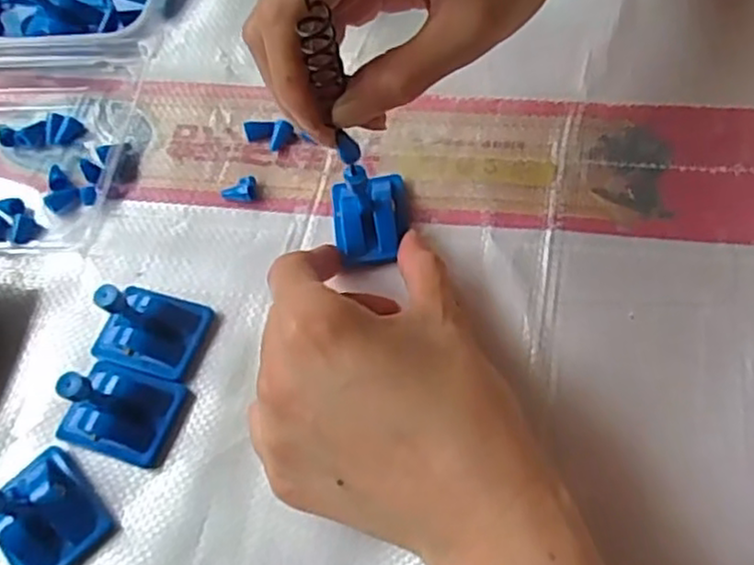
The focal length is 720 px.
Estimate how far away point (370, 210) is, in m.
0.32
